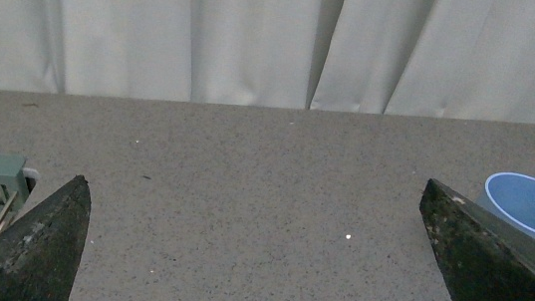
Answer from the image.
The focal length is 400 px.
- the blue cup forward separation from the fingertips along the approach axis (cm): 21.7
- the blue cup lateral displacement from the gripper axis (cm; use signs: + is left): -27.9
